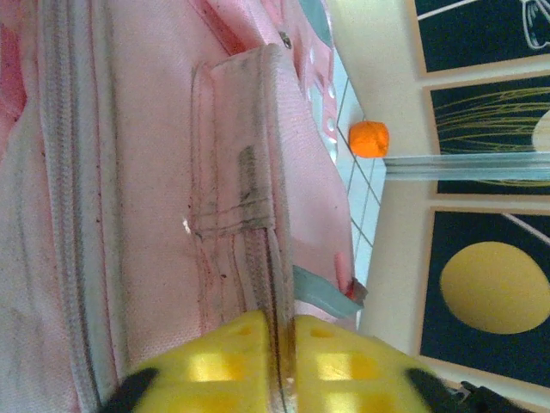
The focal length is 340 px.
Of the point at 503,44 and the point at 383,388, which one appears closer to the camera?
the point at 383,388

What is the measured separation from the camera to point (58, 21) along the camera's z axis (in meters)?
0.103

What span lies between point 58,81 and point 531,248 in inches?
31.45

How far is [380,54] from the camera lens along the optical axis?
55.5 centimetres

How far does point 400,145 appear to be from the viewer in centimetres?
77.4

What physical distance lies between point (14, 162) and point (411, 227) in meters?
0.772

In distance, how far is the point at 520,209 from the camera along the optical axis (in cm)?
68.8

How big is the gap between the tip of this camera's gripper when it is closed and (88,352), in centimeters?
5.8

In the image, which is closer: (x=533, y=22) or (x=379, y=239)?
(x=533, y=22)

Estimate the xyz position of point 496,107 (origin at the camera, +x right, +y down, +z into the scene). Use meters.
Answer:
(0.398, -0.181, 0.601)

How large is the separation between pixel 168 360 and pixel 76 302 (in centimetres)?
5.0

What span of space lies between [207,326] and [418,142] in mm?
738

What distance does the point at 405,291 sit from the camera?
2.350ft

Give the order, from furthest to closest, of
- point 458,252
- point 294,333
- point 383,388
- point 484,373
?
point 458,252 > point 484,373 > point 294,333 > point 383,388

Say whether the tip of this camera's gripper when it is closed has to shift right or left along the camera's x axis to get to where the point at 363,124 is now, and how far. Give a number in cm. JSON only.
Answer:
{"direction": "right", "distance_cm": 14.9}

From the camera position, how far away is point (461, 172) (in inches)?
29.69

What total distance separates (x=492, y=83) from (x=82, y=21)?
2.088 ft

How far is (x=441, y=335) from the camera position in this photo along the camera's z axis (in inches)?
25.86

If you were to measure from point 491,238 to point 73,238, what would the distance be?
0.778 meters

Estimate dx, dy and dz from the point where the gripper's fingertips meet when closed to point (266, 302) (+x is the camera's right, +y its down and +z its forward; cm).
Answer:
(-0.3, -0.7, 0.5)

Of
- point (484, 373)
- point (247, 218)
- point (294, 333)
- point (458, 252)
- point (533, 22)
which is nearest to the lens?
point (294, 333)

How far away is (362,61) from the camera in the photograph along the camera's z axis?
1.895ft

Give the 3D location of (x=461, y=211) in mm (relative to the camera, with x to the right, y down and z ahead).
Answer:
(411, 6, 737)

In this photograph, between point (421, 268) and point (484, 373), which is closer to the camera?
point (484, 373)

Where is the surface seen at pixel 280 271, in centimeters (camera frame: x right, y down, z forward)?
(0.2, 1.8, 10.0)

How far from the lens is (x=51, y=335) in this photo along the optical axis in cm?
10.3

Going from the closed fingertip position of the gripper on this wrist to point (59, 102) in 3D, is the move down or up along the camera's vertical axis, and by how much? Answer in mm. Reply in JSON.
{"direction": "up", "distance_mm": 66}
